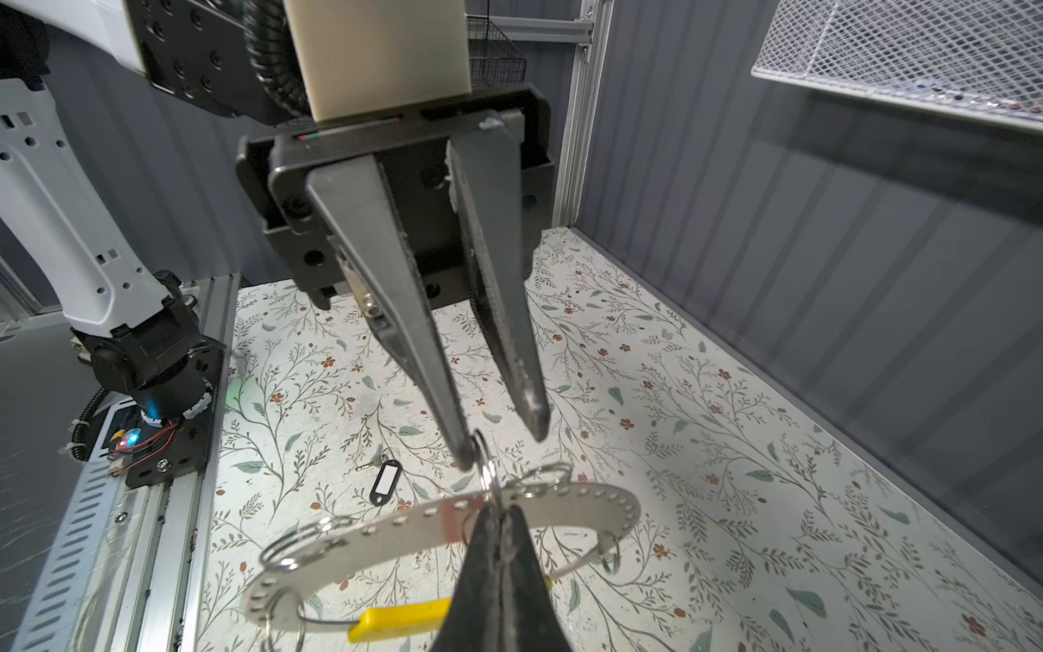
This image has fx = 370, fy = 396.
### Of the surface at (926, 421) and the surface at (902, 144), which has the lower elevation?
The surface at (926, 421)

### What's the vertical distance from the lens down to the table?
~0.390 meters

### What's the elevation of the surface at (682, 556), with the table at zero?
~0.000 meters

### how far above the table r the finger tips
~0.292 meters

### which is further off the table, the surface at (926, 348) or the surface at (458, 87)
The surface at (458, 87)

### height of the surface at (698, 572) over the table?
~0.000 meters

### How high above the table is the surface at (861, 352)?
~0.089 meters

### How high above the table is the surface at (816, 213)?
~0.213 meters

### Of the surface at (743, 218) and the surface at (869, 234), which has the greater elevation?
The surface at (869, 234)

